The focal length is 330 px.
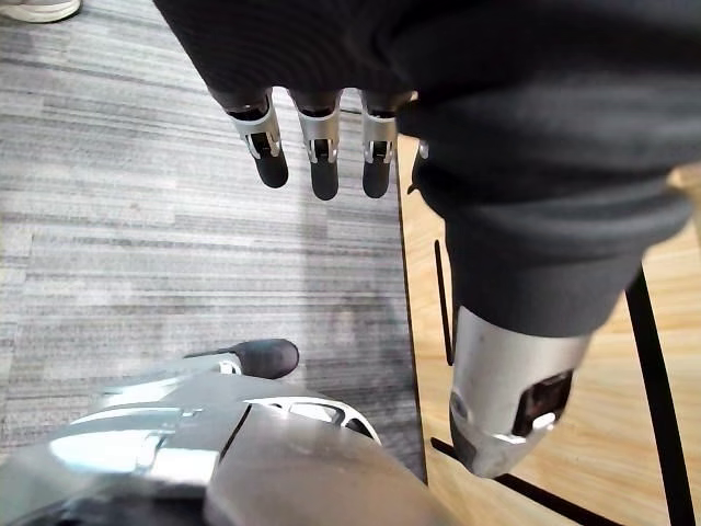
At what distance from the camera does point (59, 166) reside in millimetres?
581

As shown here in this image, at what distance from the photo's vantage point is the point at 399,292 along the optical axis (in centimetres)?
72.0

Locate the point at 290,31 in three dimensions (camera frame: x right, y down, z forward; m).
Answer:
(-0.015, -0.051, 0.070)

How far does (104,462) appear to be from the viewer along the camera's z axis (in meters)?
0.153

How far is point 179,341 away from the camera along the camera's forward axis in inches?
22.48

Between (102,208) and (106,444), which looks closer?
(106,444)

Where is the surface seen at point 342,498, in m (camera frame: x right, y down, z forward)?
(-0.007, 0.093, 0.138)

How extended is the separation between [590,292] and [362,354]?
0.618 metres

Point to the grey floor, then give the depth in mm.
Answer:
[131,219], 595 mm

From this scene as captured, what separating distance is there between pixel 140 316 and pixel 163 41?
57.5 cm

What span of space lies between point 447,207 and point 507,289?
0.82 inches

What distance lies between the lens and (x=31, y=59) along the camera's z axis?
605 mm

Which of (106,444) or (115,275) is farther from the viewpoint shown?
(115,275)

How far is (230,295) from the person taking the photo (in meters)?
0.612

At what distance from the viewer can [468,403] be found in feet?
0.293

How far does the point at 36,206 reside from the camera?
55.8 centimetres

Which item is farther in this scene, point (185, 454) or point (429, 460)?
point (429, 460)

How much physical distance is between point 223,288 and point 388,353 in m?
0.343
